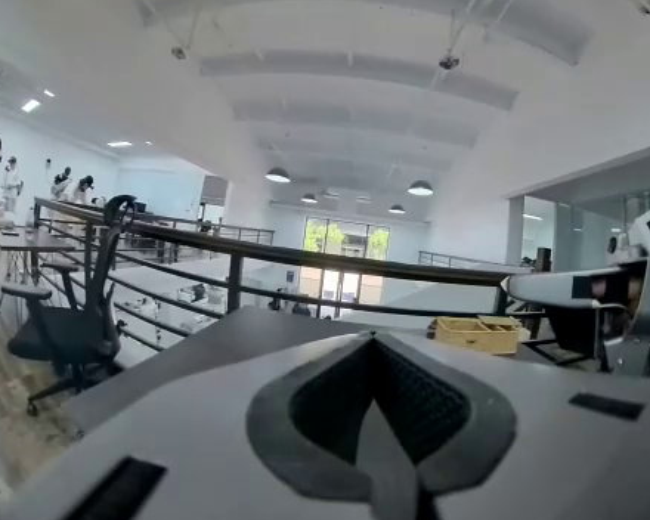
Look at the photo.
Please report the distance between the lens and the point at (257, 48). Answer: about 2.57 meters
Estimate depth: the point at (383, 19). Answer: about 1.69 meters
How far into the scene is the point at (405, 124), counting from the camera? Answer: about 3.96 meters
the depth at the point at (274, 173)? Answer: about 4.57 meters
The point at (508, 254) or the point at (470, 325), farther from camera? Answer: the point at (508, 254)
Estimate the distance that separates the point at (405, 124) and the point at (383, 19). Answer: about 2.52 meters
